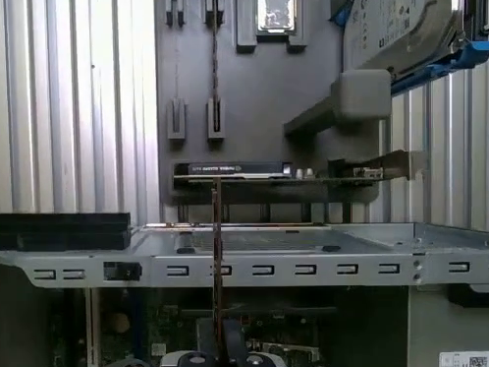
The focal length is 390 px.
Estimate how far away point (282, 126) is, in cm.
35.9
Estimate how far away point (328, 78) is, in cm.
35.6
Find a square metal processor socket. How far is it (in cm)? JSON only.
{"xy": [275, 7], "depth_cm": 34.1}
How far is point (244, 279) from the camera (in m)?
0.20
